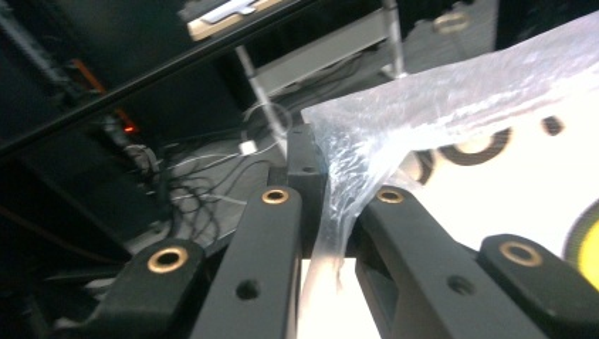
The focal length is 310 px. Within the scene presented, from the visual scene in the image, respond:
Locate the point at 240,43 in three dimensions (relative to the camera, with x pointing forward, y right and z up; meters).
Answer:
(0.819, -0.157, 0.336)

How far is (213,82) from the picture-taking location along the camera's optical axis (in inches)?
57.78

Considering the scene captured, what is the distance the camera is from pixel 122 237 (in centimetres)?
126.1

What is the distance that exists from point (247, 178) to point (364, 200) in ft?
4.831

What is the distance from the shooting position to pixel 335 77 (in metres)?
1.856

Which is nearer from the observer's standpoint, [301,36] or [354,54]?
[301,36]

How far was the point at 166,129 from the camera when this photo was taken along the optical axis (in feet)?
5.559

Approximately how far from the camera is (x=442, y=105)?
0.112m

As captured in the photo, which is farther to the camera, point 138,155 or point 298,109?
point 298,109

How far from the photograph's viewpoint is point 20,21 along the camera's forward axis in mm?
1259

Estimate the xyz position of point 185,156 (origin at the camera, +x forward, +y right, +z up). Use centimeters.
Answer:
(182.3, -67.7, 7.6)

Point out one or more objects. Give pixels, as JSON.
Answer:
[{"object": "film", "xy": [454, 99]}]

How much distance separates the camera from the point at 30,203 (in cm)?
94.2

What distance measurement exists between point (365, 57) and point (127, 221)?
1.578 m

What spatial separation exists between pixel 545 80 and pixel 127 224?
1.433 meters

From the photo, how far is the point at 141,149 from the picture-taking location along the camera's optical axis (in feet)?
5.061

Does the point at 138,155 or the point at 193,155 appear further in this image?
the point at 193,155

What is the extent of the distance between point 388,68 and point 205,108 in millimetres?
1007
